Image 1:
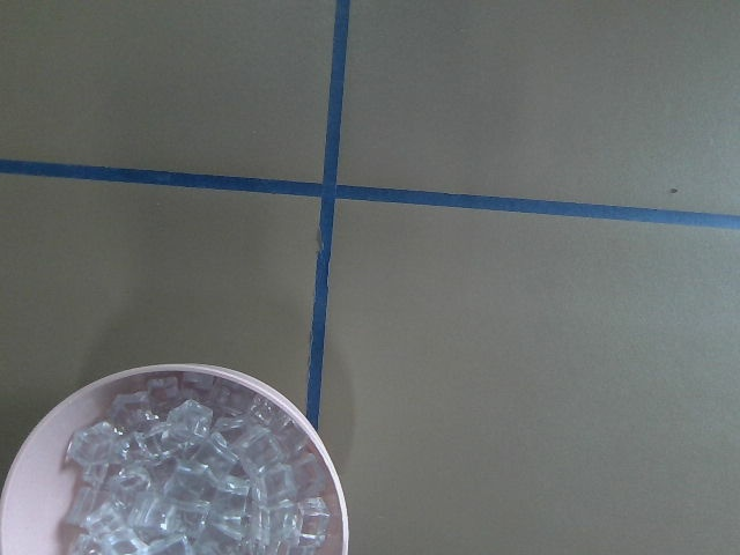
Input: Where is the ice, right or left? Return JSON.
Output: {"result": "left"}
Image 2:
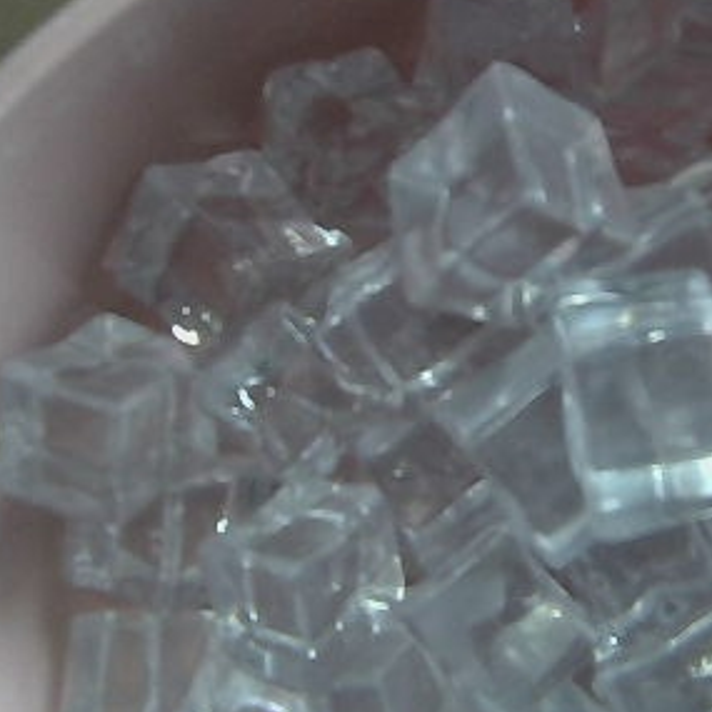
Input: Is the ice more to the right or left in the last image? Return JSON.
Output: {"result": "left"}
